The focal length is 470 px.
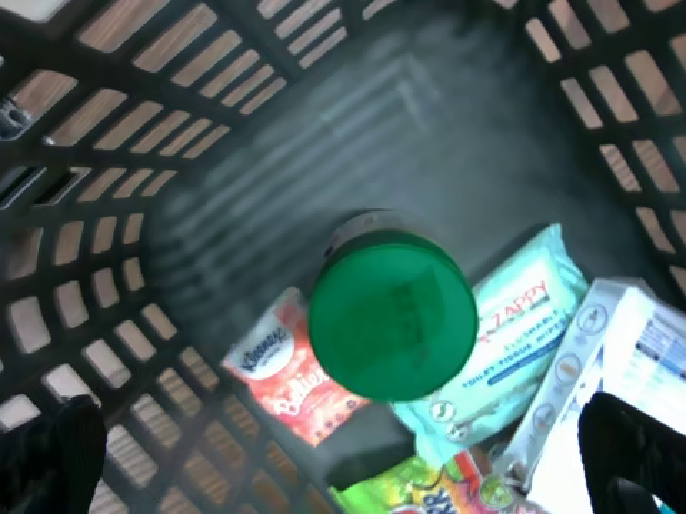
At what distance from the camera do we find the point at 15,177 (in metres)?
0.150

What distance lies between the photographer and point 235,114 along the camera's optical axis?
221 mm

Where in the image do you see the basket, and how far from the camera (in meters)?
[102, 214], 0.212 meters

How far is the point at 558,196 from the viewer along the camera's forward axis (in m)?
0.244

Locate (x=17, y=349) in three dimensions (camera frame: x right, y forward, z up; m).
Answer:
(-0.129, 0.183, -0.037)

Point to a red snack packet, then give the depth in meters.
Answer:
(279, 377), 0.242 meters

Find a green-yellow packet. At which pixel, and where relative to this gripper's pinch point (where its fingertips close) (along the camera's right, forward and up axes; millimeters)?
(436, 490), offset (53, 161, -96)

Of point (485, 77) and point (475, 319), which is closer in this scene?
point (475, 319)

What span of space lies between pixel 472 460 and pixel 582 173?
0.533 ft

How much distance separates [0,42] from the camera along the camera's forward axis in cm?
10.8

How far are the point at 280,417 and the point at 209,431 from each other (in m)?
0.038

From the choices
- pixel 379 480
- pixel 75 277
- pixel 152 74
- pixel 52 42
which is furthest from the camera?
pixel 379 480

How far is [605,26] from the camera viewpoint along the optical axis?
16.5 cm

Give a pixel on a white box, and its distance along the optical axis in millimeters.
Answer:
[663,357], 224 millimeters

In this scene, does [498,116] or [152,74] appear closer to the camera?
[152,74]

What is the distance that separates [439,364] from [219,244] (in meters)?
0.145

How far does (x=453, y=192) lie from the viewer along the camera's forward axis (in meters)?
0.248

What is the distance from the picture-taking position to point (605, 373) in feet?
0.734

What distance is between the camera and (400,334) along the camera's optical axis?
174 mm

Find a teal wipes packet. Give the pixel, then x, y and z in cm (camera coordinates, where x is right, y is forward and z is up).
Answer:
(523, 321), at (9.3, 23.8, -3.4)

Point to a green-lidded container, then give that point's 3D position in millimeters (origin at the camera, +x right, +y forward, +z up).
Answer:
[395,321], at (19, 172, -24)

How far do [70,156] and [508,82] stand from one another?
198 mm

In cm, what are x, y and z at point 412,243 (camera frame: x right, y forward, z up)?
(2.5, 16.8, 0.5)
